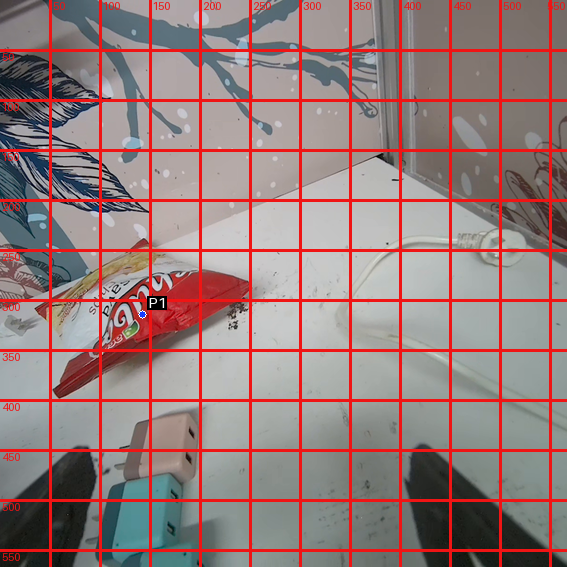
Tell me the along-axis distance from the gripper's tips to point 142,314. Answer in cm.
18.1 cm.
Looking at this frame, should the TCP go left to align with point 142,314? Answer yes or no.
Yes.
